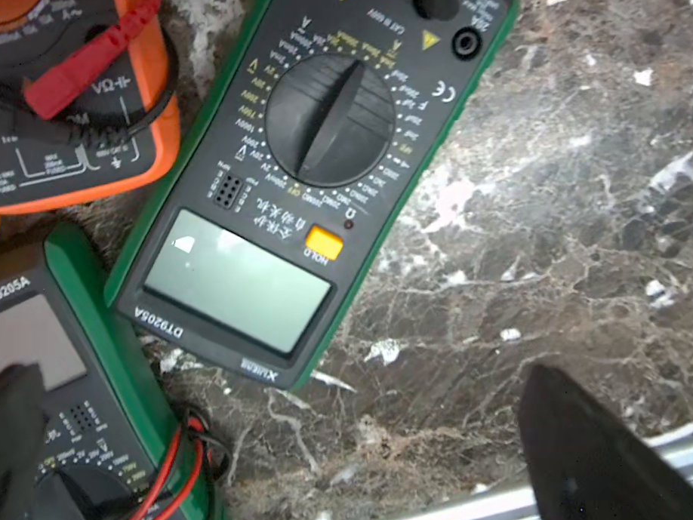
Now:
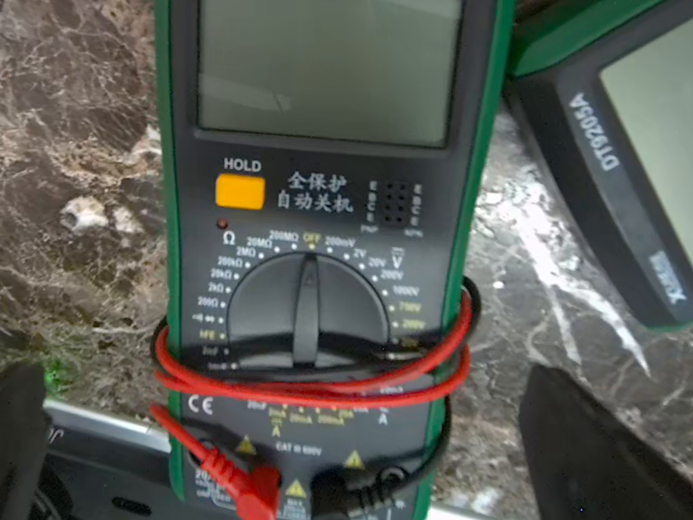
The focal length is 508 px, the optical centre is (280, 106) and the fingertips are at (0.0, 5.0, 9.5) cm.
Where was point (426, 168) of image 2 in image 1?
[84, 389]
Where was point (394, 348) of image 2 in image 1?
[138, 494]
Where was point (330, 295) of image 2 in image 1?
[87, 484]
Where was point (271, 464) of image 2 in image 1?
out of view
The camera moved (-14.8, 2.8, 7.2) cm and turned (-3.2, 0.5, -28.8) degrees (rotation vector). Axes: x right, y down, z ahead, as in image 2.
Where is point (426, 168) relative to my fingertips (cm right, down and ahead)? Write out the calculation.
In image 1: (84, 389)
Lens distortion: small
Corrected for the turn = (84, 389) rotated by (3.2, -0.5, 28.8) degrees = (-20, 229)
Parallax in x = -20 - 426 = -446 px
Pixels from centre = -20 - 280 = -300 px
Depth = (focal length * move right - pixels from centre * move ahead) / parallax = (508 * (-14.8) - (-300) * 7.2) / (-446) = (-7518.4 - (-2160)) / (-446) = -5358.4 / (-446) = 12.0 cm
Right of the camera = (x - centre x) * depth / focal length = (426 - 280) * 12.0 / 508 = 3.4 cm
Down from the camera = (y - centre y) * depth / focal length = (168 - 106) * 12.0 / 508 = 1.5 cm
Offset = (right, down, depth) - fingertips = (3.4, 1.5, 12.0) - (0.0, 5.0, 9.5) = (3.4, -3.5, 2.5) cm
If I closed now, would that point be between the fingertips? no
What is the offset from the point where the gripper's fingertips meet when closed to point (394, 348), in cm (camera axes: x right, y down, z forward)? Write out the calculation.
In image 1: (138, 494)
Lens distortion: small
Corrected for the turn = (138, 494) rotated by (3.2, -0.5, 28.8) degrees = (-19, 341)
Parallax in x = -19 - 394 = -413 px
Pixels from centre = -19 - 280 = -299 px
Depth = (focal length * move right - pixels from centre * move ahead) / parallax = (508 * (-14.8) - (-299) * 7.2) / (-413) = (-7518.4 - (-2152.8)) / (-413) = -5365.6 / (-413) = 13.0 cm
Right of the camera ≈ 2.9 cm
Down from the camera ≈ 5.8 cm
Offset = (right, down, depth) - fingertips = (2.9, 5.8, 13.0) - (0.0, 5.0, 9.5) = (2.9, 0.8, 3.5) cm
If I closed now, would that point be between the fingertips? no
